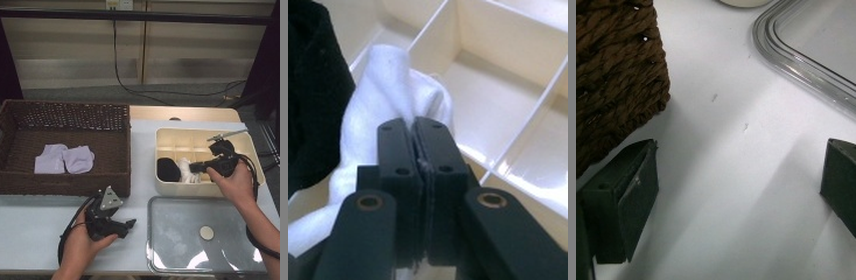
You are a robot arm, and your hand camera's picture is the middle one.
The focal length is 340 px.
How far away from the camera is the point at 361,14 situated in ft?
0.637

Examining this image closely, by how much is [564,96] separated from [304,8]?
0.425 ft

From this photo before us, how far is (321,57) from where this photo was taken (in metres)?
0.121

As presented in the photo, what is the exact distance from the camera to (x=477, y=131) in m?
0.181

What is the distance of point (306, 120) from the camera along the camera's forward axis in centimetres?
12.3

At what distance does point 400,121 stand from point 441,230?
0.033 meters

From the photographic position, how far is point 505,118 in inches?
7.11

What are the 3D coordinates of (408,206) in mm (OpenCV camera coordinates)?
(-5, 15, 77)

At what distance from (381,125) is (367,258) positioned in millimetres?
48

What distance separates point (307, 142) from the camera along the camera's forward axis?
127mm

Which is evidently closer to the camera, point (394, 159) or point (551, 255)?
point (551, 255)

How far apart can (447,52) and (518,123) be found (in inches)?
2.03

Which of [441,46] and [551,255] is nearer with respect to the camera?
[551,255]

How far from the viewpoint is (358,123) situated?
97 millimetres

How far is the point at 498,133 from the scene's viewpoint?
0.179 metres

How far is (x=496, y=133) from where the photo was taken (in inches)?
7.03

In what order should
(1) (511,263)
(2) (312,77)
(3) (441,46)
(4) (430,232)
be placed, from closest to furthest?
(1) (511,263), (4) (430,232), (2) (312,77), (3) (441,46)

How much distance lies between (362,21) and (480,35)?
0.071 metres

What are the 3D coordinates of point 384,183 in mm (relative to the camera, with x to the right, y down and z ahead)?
(-10, 9, 75)

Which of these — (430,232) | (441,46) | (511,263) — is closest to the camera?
(511,263)

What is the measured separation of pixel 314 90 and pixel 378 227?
0.077m

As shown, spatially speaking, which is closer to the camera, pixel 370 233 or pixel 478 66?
pixel 370 233

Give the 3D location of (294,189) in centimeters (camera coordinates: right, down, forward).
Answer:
(-5.4, 2.0, 13.2)
